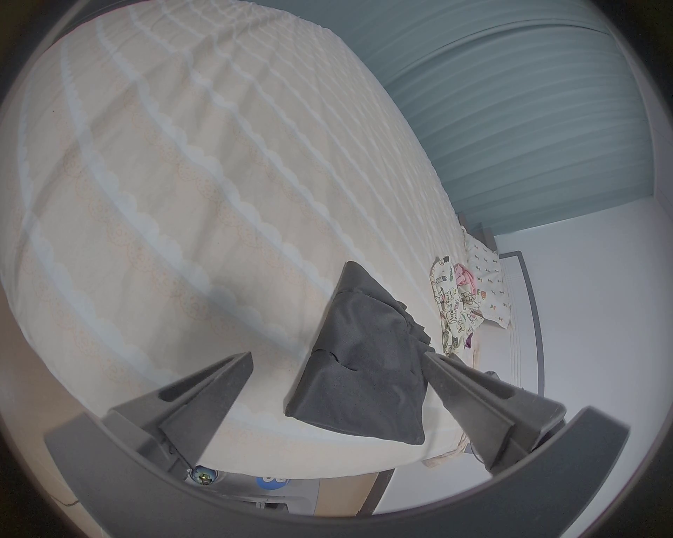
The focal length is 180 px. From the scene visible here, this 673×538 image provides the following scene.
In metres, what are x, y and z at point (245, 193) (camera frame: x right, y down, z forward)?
(-0.088, -0.074, 0.159)

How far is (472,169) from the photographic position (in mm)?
1133

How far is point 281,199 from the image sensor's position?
188 mm

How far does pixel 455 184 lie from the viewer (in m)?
1.296

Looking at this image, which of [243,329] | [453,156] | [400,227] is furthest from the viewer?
[453,156]

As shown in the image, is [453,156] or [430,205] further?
[453,156]

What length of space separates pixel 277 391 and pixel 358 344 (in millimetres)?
97

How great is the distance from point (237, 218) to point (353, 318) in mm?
156

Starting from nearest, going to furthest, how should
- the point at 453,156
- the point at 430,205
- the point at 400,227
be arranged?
1. the point at 400,227
2. the point at 430,205
3. the point at 453,156

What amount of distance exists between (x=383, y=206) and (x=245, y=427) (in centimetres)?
39.3

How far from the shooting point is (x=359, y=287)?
0.727ft

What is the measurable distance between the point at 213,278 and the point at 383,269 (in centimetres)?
25.2

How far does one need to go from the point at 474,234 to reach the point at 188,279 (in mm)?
2046

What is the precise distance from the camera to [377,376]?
0.671 ft

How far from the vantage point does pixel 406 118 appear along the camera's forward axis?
3.505ft

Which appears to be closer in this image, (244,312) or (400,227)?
(244,312)

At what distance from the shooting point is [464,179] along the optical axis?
1228 millimetres

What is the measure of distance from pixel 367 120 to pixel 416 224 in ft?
1.065

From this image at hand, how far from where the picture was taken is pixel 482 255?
1.146 meters

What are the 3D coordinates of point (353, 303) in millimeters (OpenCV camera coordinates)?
(20, 40, 207)

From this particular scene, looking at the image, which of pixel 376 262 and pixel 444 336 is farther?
pixel 444 336

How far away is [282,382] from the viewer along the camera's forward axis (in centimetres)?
15.1

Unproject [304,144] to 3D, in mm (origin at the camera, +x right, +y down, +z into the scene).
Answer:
(-45, -178, 227)
